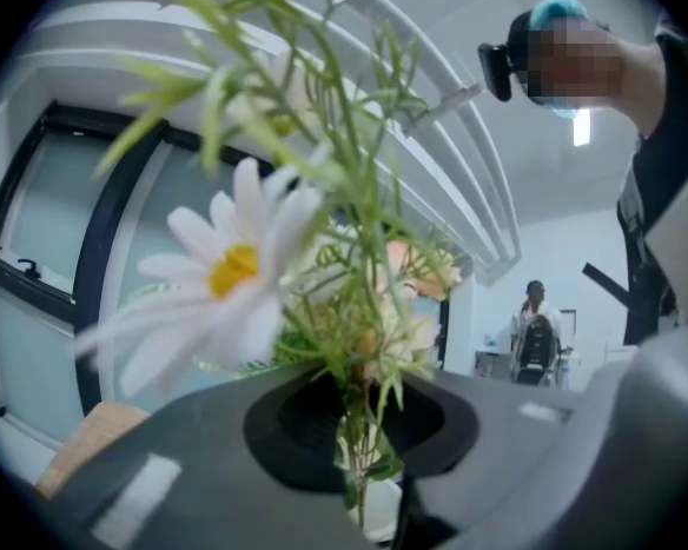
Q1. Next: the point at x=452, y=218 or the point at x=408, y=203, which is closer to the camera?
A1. point at x=408, y=203

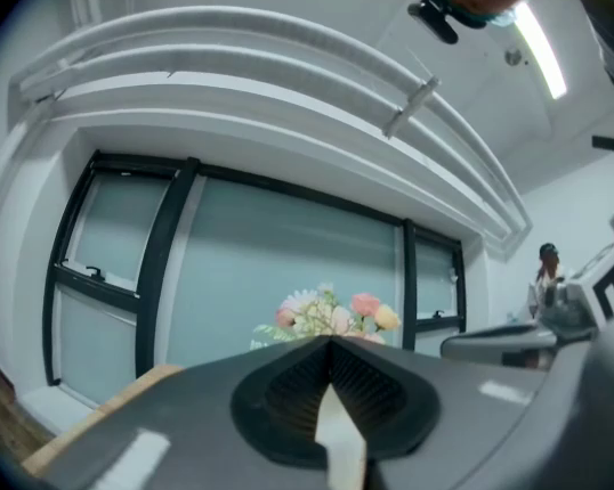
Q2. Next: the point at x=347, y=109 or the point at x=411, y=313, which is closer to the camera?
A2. point at x=347, y=109

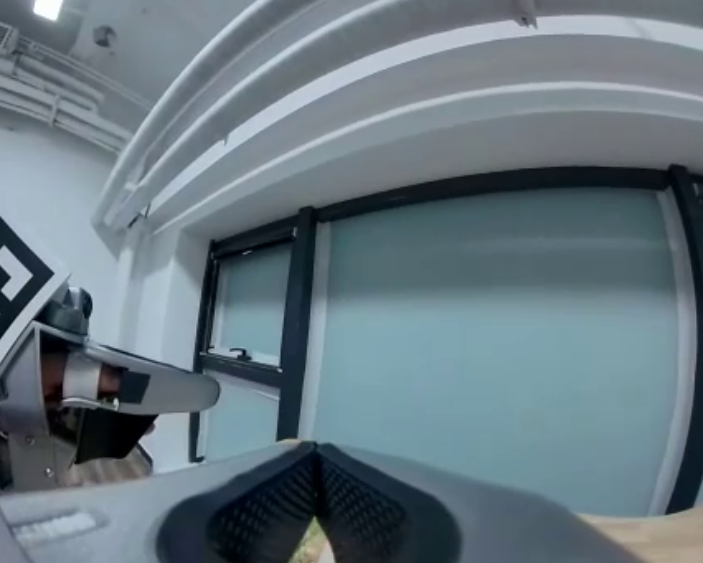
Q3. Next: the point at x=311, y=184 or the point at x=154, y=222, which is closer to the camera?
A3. point at x=311, y=184

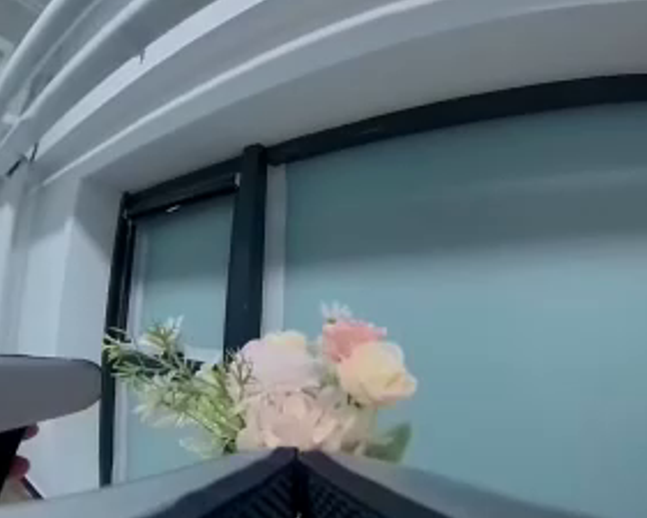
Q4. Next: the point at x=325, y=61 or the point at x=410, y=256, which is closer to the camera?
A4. point at x=325, y=61

